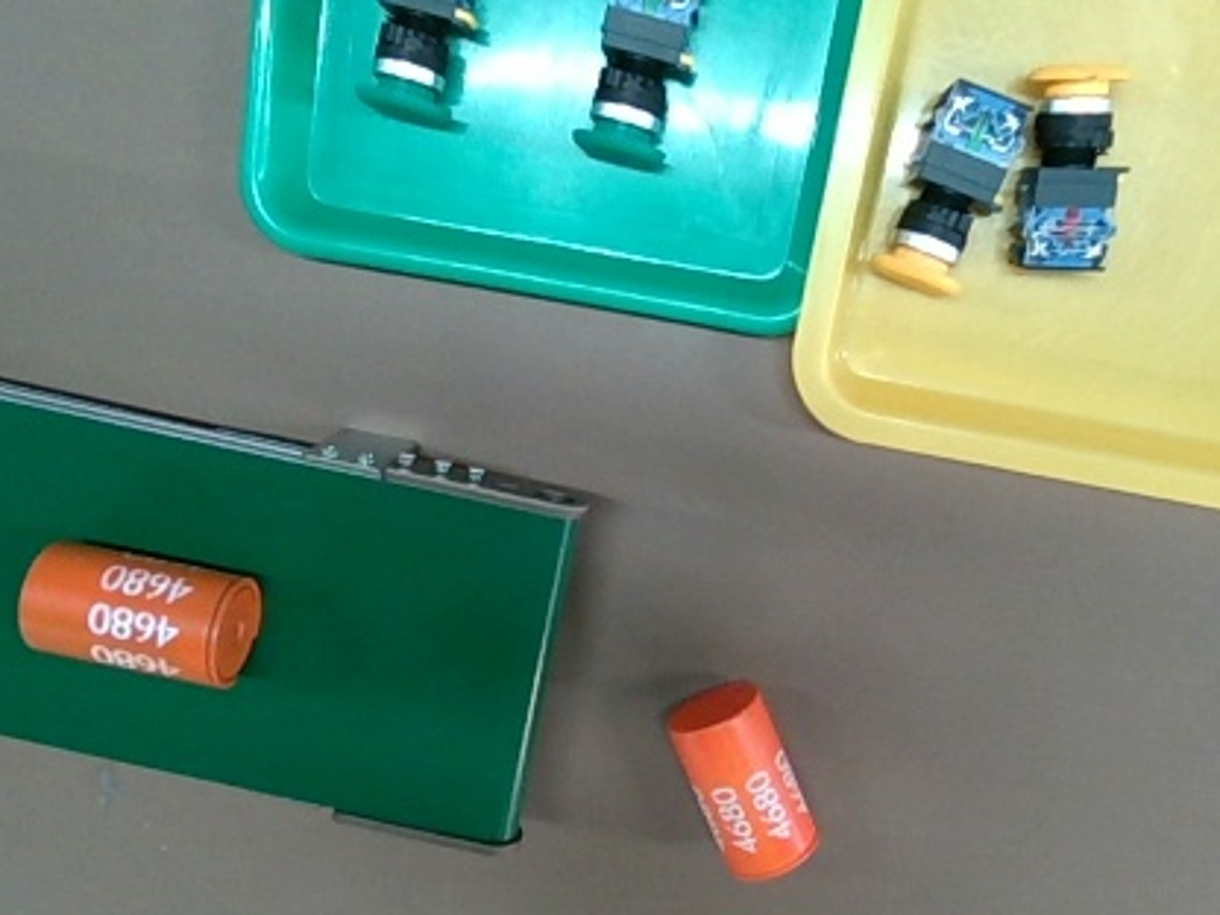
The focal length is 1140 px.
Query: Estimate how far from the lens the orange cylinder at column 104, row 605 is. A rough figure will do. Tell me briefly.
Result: Its depth is about 44 cm.
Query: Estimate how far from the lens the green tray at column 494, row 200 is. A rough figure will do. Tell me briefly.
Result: Its depth is about 49 cm.
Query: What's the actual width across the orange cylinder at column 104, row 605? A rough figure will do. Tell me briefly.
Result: Close to 4 cm.
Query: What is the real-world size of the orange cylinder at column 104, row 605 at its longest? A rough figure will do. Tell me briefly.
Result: Around 9 cm, longest side.
